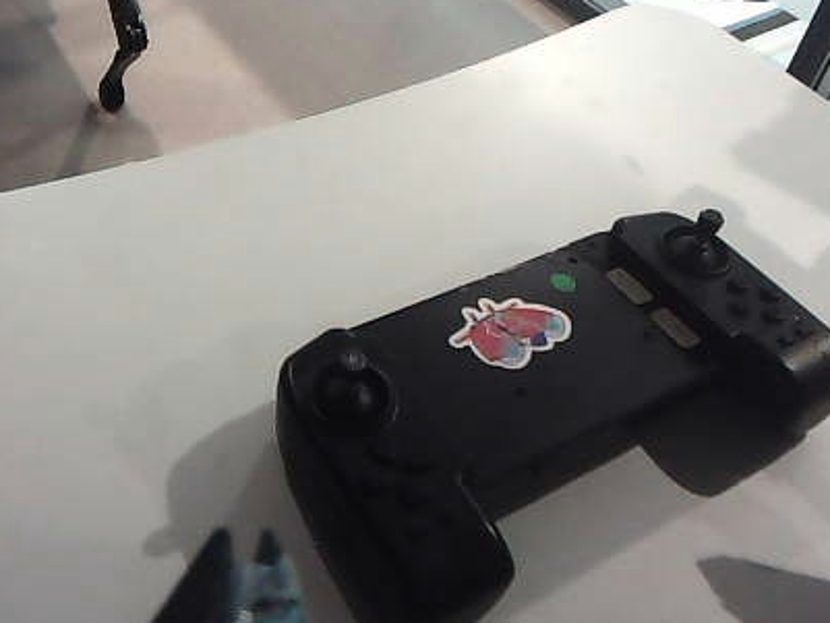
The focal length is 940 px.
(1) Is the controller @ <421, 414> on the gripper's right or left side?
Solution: Right, judging by the image.
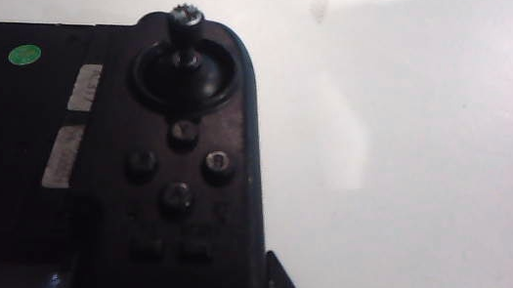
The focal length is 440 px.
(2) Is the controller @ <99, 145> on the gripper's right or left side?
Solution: Left, judging by the image.
